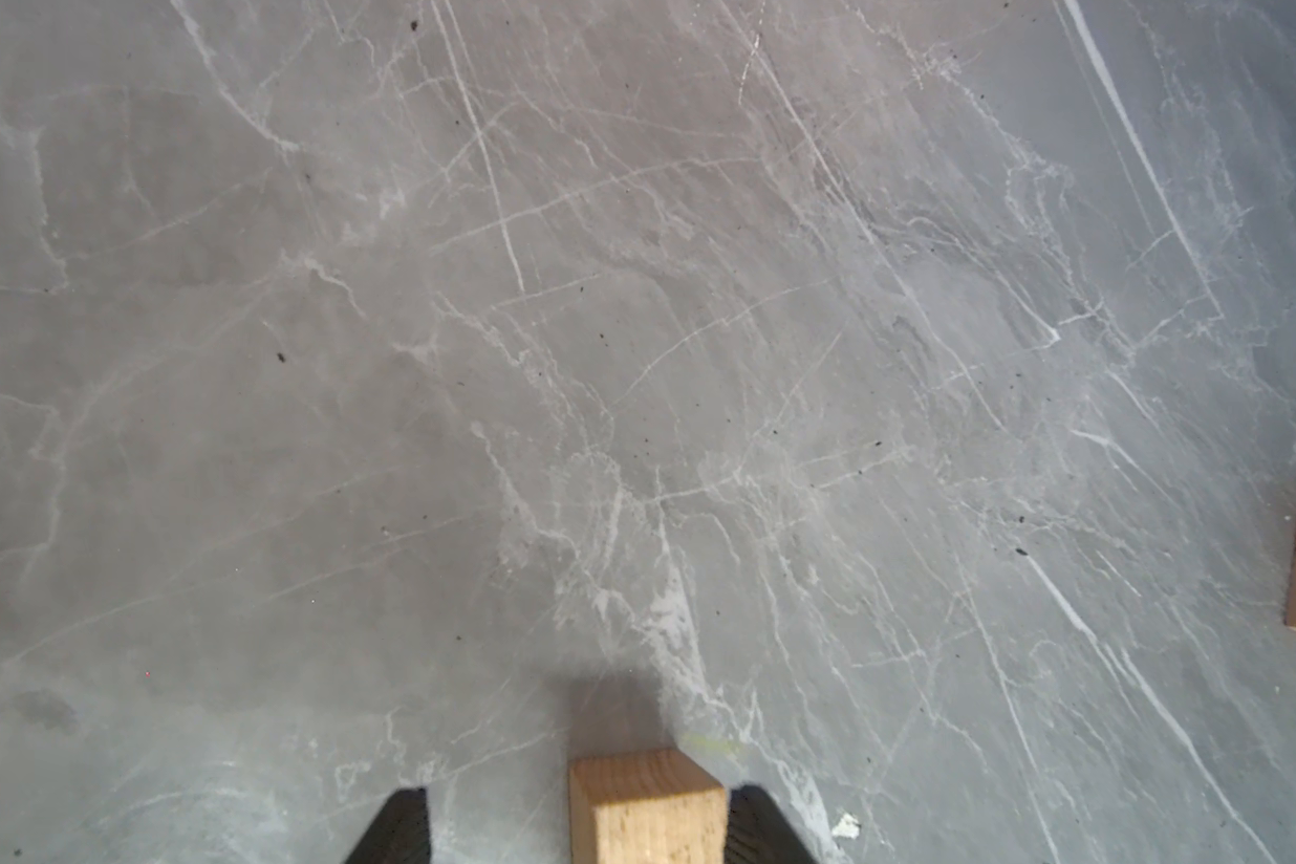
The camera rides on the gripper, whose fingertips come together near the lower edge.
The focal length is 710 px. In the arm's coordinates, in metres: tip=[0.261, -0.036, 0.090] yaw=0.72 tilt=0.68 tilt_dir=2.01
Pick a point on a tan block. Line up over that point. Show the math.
Tan block: pixel (650, 808)
Where the gripper would land: (498, 714)
Gap right in the image ≈ 0.028 m
Gap up in the image ≈ -0.013 m
Image right, in the arm's axes = (cos(yaw), sin(yaw)) = (cos(0.72), sin(0.72)) = (0.752, 0.659)
Image up, in the arm's axes = (-sin(yaw), cos(yaw)) = (-0.659, 0.752)
Move = gap right * image right + gap up * image up = 0.028 * (0.752, 0.659) + (-0.013) * (-0.659, 0.752) = (0.030, 0.009) m
Target = tip + move = (0.261, -0.036) + (0.030, 0.009) = (0.291, -0.027) m
Distance to move = sqrt(0.030^2 + 0.009^2) = 0.031 m
Lined up already (within 0.02 m)? 0.031 >= 0.02, so no
